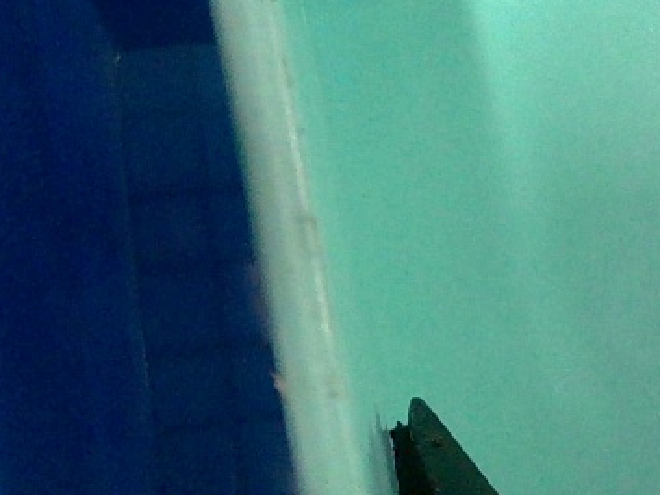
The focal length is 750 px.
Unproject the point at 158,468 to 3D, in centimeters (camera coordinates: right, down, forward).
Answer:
(-6.5, 8.4, 28.1)

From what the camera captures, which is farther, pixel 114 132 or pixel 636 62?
pixel 114 132

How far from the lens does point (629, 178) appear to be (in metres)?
0.154

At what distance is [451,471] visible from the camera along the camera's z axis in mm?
82

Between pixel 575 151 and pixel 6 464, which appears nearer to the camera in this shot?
pixel 6 464

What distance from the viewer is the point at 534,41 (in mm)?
155

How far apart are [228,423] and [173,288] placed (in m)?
0.057

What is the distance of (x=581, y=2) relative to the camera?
155mm

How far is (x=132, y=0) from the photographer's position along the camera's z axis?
25.6 centimetres

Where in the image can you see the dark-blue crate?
(41, 267)

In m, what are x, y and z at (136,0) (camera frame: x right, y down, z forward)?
(-0.066, -0.084, 0.256)

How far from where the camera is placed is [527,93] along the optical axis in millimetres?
155

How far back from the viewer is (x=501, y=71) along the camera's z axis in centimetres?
15.5

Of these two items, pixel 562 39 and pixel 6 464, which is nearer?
pixel 6 464

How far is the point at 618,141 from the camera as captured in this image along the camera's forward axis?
155 millimetres

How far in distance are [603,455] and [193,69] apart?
218 mm
